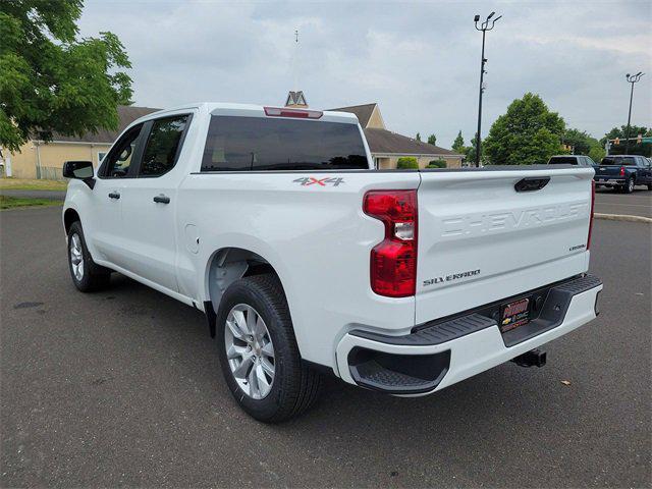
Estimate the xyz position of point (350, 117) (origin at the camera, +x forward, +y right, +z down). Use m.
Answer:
(4.66, 0.23, -1.17)

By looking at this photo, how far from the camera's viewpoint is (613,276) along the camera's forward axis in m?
6.75

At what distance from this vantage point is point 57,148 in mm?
36312

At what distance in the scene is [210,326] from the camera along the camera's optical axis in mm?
3582

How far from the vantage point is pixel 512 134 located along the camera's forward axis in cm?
4266

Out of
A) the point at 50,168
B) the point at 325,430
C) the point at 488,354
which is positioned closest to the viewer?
the point at 488,354

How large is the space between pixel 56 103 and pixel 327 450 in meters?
17.0

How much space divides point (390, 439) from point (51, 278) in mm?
5521

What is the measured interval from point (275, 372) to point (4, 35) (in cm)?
1708

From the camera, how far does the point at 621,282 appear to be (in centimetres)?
641

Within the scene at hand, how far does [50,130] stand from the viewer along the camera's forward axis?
1878 cm

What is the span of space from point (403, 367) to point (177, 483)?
4.12ft

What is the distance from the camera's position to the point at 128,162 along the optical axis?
181 inches

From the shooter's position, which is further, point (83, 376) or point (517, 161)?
point (517, 161)

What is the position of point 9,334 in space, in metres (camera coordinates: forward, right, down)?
(4.49, -2.81, 0.80)

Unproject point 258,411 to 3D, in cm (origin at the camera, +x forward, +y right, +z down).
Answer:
(297, -40, 98)

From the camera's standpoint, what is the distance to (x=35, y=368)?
12.4ft

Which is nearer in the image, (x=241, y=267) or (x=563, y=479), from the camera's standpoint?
(x=563, y=479)

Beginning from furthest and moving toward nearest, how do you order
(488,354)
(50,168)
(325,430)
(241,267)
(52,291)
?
(50,168)
(52,291)
(241,267)
(325,430)
(488,354)

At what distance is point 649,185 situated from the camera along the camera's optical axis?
28172 mm

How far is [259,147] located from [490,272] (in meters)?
2.15

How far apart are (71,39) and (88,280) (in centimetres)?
1592
